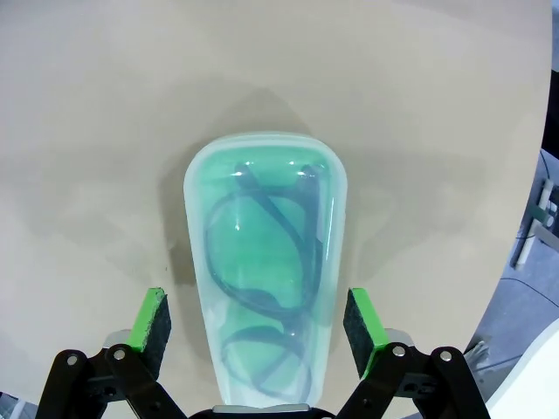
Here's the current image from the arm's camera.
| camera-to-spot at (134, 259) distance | 149mm |
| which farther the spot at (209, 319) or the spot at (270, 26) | the spot at (209, 319) |
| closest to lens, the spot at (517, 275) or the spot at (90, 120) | the spot at (90, 120) |
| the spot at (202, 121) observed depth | 124mm |
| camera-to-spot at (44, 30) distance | 96mm |
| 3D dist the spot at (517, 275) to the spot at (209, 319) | 1880mm |
